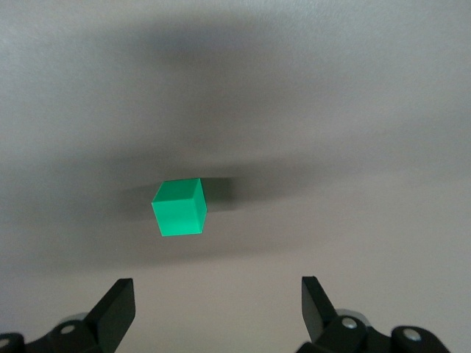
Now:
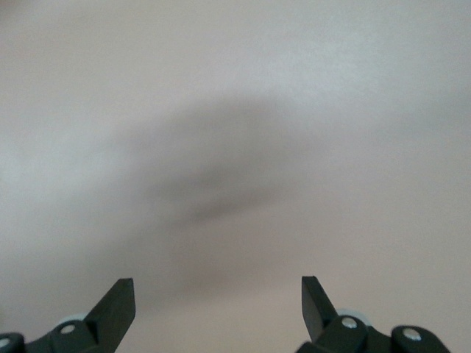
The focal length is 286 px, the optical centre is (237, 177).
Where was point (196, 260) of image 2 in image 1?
[27, 189]
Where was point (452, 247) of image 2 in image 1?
[414, 209]
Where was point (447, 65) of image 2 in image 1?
out of view
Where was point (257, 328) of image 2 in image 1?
hidden
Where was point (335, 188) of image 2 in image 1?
[255, 93]
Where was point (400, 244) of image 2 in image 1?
[343, 198]
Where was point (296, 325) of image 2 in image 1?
[184, 288]
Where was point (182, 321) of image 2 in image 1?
[22, 270]
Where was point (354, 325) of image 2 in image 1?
on the gripper
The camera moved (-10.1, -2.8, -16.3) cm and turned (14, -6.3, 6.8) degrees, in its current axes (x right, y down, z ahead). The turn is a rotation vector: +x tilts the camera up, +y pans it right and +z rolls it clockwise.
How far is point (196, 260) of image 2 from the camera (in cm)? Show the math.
Same point in image 1: (27, 189)
Lens distortion: small
Without the rotation = (27, 189) rotated by (-14, 6.3, -6.8) degrees = (70, 281)
Disparity in x = 70 - 196 = -126 px
Pixels from centre = 70 - 237 = -167 px
Depth = (focal length × move right - pixels from centre × move ahead) / disparity = (286 × (-10.1) - (-167) × (-16.3)) / (-126) = (-2888.6 - 2722.1) / (-126) = -5610.7 / (-126) = 44.5 cm
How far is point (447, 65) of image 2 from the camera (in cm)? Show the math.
Same point in image 1: out of view, so can't triangulate
Estimated depth ≈ 33.9 cm
